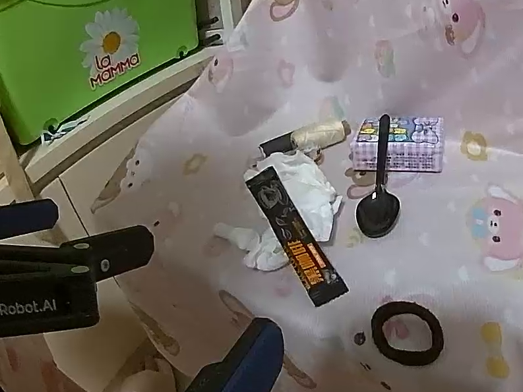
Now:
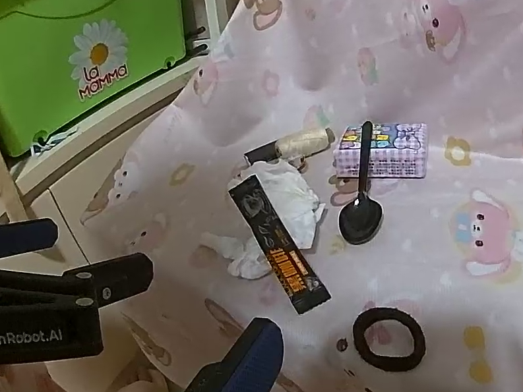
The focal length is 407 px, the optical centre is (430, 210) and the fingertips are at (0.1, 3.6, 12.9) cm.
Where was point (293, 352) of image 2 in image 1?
[307, 344]
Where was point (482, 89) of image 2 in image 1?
[500, 84]
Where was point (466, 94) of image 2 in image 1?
[484, 88]
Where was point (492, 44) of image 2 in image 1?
[511, 39]
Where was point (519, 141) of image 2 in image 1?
out of view
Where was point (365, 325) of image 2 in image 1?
[383, 319]
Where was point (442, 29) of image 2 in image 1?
[461, 24]
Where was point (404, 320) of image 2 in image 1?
[423, 314]
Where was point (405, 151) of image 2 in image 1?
[423, 145]
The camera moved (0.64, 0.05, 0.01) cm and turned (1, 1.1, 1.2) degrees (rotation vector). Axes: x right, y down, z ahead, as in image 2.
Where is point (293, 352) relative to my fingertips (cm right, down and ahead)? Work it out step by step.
Same point in image 1: (307, 344)
Lens distortion: too large to triangulate
Depth by eye ≈ 20.8 cm
Right of the camera ≈ -7.7 cm
Down from the camera ≈ 7.9 cm
Offset = (right, down, depth) - fingertips = (-7.7, 7.9, 20.8) - (0.1, 3.6, 12.9) = (-7.8, 4.3, 7.9) cm
Between the fingers? no
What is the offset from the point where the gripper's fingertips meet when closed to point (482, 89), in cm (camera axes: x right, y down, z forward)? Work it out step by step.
Same point in image 1: (500, 84)
Lens distortion: small
Corrected for the turn = (500, 84) rotated by (-1, -1.1, -1.2) degrees = (489, 91)
Shift in x = 489 - 482 = 7 px, too small to triangulate
Depth by eye ≈ 32.2 cm
Right of the camera ≈ 4.2 cm
Down from the camera ≈ -9.9 cm
Offset = (right, down, depth) - fingertips = (4.2, -9.9, 32.2) - (0.1, 3.6, 12.9) = (4.1, -13.5, 19.3) cm
Between the fingers? no
